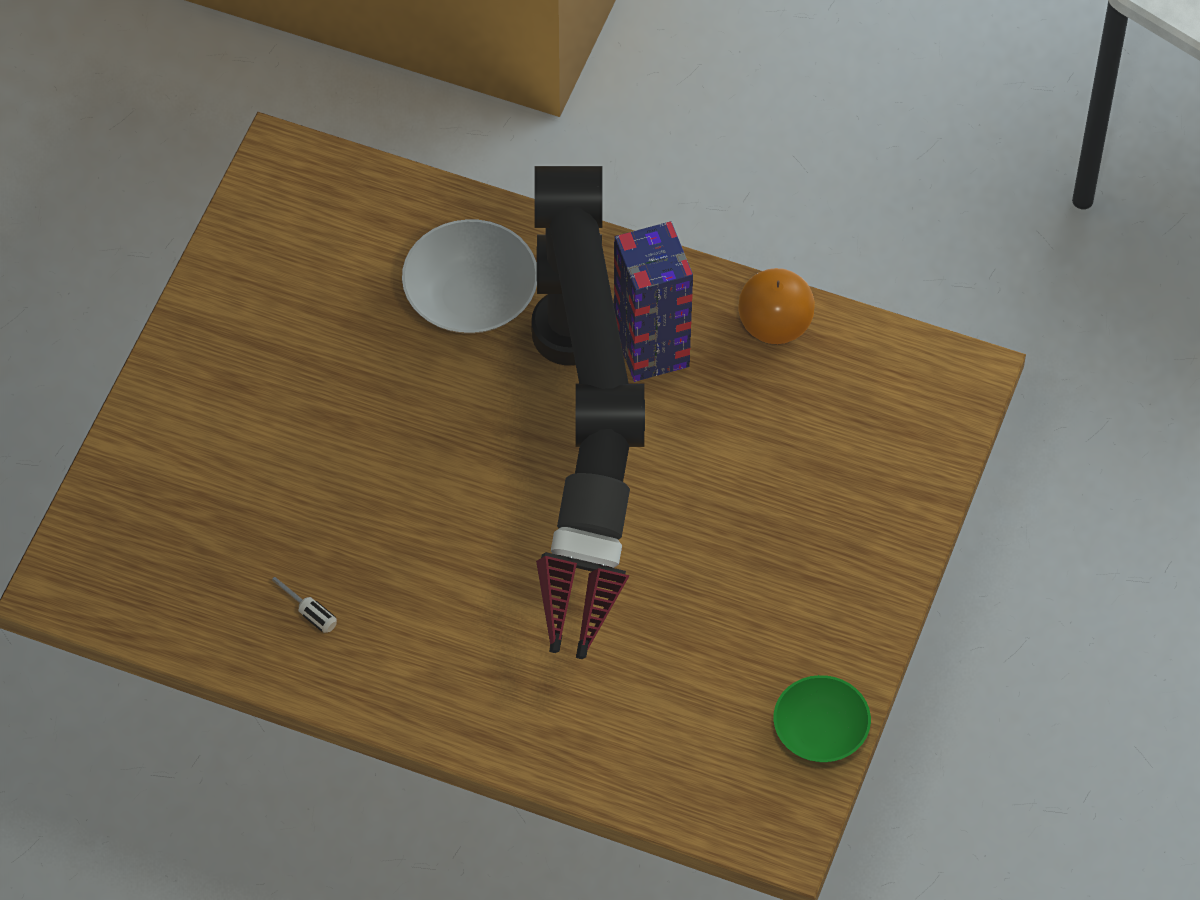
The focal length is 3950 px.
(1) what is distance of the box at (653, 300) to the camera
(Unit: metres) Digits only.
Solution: 4.21
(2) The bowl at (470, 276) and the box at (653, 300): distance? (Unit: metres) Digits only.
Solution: 0.28
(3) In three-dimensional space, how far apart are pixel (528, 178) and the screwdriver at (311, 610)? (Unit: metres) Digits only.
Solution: 1.21
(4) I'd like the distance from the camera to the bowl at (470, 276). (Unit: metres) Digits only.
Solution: 4.41
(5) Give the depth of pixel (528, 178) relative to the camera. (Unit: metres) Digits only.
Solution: 5.24
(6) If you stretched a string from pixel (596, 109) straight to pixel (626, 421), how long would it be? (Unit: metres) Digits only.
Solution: 1.39
